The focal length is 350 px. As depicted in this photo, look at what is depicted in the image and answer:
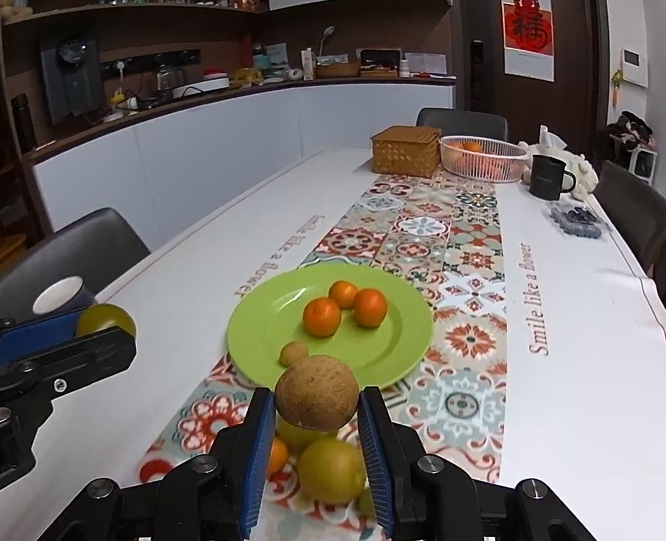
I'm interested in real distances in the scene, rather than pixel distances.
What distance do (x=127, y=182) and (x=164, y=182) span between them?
0.171 meters

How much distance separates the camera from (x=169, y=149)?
1.183 meters

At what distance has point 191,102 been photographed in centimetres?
122.8

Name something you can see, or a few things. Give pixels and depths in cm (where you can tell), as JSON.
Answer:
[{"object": "small brown fruit", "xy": [294, 352]}, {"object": "yellow-green fruit", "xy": [332, 470], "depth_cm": 20.7}, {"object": "plate", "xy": [265, 326], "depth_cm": 39.6}, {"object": "round brown fruit", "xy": [317, 392], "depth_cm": 10.9}, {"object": "green apple", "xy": [297, 436]}]

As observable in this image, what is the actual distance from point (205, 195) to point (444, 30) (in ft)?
5.496

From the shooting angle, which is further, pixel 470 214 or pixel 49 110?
pixel 49 110

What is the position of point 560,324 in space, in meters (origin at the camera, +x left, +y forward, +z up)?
(-0.286, 0.375, -0.061)

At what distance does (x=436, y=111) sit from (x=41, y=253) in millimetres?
1377

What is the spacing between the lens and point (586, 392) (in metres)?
0.282

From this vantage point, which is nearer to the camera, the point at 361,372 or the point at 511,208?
the point at 361,372

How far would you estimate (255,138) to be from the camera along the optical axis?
1.660m

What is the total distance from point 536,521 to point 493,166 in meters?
0.900

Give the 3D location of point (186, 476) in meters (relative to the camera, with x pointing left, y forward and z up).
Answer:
(0.034, 0.068, -0.048)

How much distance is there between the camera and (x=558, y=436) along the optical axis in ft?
0.814

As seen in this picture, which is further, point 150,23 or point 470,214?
point 150,23

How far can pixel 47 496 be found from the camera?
7.86 inches

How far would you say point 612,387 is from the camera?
0.923ft

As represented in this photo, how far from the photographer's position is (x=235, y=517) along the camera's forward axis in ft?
0.202
